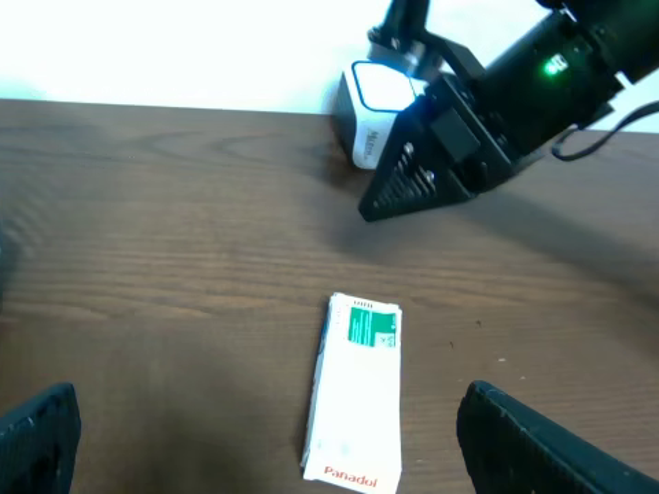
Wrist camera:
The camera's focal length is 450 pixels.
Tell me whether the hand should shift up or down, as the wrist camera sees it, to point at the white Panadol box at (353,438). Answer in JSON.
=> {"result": "down"}
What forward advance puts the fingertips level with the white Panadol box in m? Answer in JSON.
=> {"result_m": 0.110}
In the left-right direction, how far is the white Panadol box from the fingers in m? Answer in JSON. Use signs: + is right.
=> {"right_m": 0.049}
